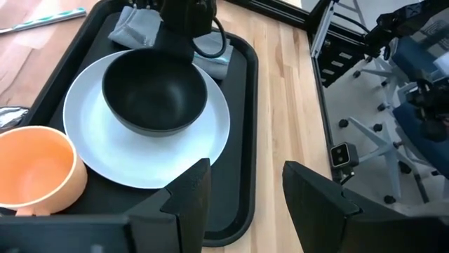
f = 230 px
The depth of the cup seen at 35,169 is 29.7 centimetres.
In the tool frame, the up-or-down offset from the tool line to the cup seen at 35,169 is 9.7 centimetres down.
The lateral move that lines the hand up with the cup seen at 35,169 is 26.3 centimetres to the left.
